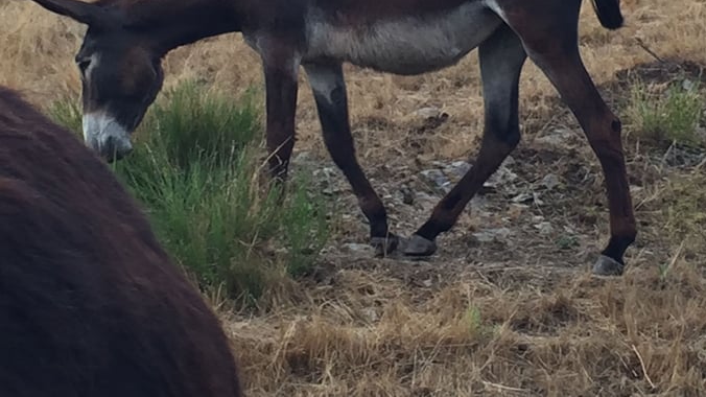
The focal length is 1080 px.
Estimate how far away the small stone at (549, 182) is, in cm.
649.2
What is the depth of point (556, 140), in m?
7.07
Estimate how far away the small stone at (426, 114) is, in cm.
754.7
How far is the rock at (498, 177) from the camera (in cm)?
653.9
